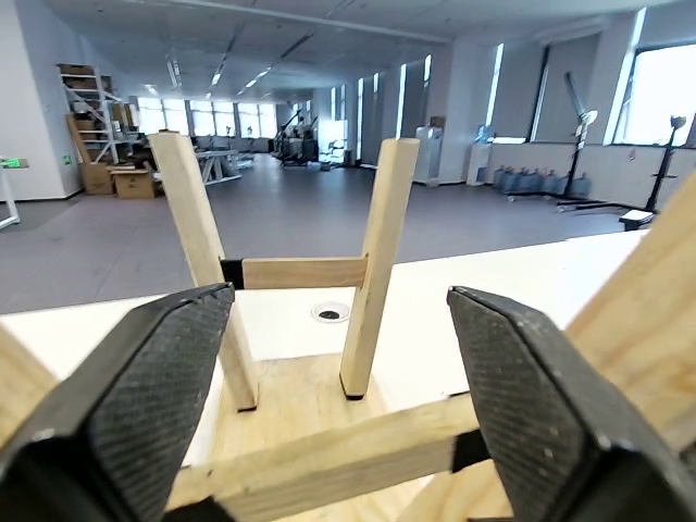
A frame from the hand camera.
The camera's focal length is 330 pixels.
Looking through the camera, pixel (172, 406) is about 6.8 cm away.
From the viewpoint of this photo, pixel (137, 328) is 6.3 cm away.
Of pixel (365, 394) and pixel (198, 307), the camera is farther from pixel (365, 394).
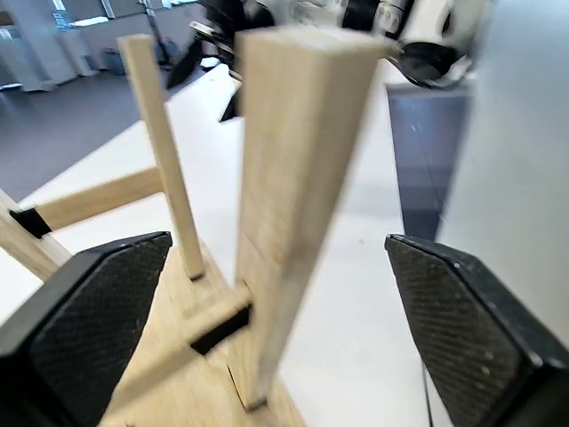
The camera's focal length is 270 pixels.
Looking through the camera, pixel (103, 303) is about 6.6 cm away.
From the viewpoint of this photo, pixel (104, 331) is 6.6 cm away.
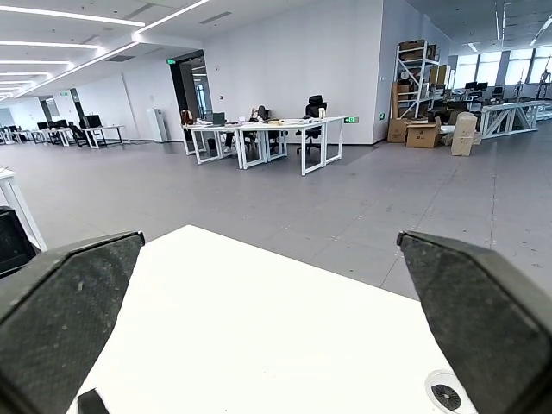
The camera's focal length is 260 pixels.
Looking through the camera, pixel (363, 394) is about 29.3 cm away.
From the viewpoint of this photo, pixel (266, 358) is 34.7 cm away.
